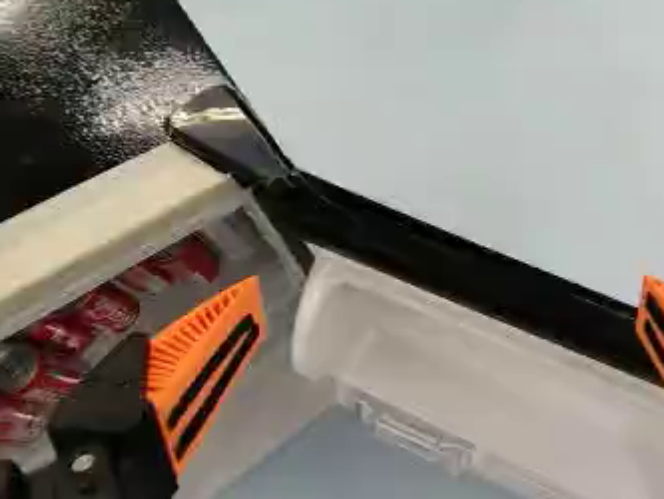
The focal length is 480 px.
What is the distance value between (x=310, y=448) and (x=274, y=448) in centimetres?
6.8

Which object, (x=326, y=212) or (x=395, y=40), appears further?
(x=395, y=40)

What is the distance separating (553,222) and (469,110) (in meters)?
0.409

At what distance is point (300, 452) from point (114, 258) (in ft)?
2.642

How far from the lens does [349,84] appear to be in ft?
4.571

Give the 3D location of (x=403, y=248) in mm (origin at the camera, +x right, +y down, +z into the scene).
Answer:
(44, 0, 294)

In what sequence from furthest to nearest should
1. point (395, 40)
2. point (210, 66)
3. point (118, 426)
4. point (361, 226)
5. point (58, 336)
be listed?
1. point (395, 40)
2. point (58, 336)
3. point (210, 66)
4. point (361, 226)
5. point (118, 426)

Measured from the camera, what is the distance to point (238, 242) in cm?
71.4

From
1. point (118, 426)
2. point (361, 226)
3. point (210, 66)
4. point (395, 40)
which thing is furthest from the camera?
point (395, 40)

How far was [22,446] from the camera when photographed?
2.215 ft

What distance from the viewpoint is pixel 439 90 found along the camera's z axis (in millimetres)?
1330

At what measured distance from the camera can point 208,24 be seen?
1.595m

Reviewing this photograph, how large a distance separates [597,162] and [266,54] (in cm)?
103.8

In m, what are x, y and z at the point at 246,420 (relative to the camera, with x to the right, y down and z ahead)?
(-0.148, 0.316, 1.012)

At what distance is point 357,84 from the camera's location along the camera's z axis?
138.9cm

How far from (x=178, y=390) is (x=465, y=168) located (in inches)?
45.58

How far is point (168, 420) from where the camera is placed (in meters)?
0.142

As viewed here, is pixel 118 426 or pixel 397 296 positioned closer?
pixel 118 426

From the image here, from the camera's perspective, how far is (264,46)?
151.2cm

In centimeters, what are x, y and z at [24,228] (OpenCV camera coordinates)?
(-17.5, -1.5, 33.0)

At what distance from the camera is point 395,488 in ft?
3.161

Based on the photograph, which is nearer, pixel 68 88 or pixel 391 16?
pixel 68 88

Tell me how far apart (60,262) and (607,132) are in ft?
4.218
